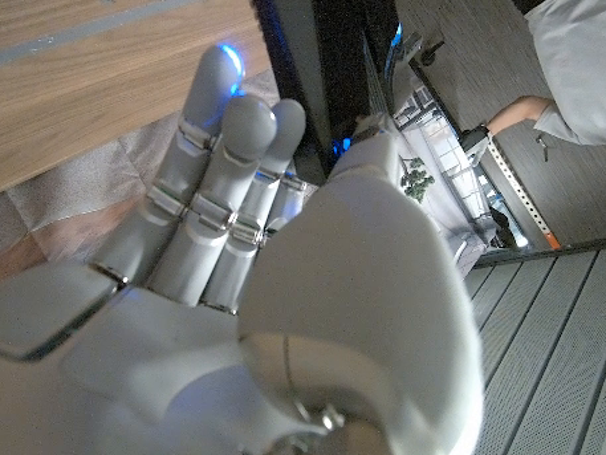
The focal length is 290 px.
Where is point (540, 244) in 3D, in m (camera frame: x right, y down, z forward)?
(1.611, 0.114, 2.224)

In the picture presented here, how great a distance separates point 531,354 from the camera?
5.292ft

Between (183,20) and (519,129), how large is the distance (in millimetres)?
2052

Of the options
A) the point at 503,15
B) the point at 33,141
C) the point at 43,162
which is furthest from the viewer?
the point at 503,15

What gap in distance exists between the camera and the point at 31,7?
297 millimetres

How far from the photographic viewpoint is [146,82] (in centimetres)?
51.6

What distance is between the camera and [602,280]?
1.803m

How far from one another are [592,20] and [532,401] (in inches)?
53.21

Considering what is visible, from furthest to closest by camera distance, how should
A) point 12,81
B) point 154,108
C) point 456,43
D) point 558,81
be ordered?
point 456,43, point 558,81, point 154,108, point 12,81

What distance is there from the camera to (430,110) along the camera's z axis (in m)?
1.126

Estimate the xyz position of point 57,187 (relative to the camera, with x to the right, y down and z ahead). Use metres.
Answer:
(-0.477, -0.072, 0.522)

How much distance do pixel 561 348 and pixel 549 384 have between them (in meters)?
0.226

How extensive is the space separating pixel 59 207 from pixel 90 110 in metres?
0.187

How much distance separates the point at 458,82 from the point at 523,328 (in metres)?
1.389

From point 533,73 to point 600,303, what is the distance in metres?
1.156

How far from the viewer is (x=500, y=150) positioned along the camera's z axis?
2.031 metres

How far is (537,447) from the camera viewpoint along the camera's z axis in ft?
4.049

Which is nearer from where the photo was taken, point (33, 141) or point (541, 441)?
point (33, 141)

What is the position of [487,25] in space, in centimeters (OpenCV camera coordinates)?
(98.6, -101.1, 175.2)

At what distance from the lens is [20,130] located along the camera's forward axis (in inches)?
15.99

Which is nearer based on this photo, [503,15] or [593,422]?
[593,422]

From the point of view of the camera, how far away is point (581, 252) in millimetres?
2071

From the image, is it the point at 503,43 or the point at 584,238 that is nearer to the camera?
the point at 503,43
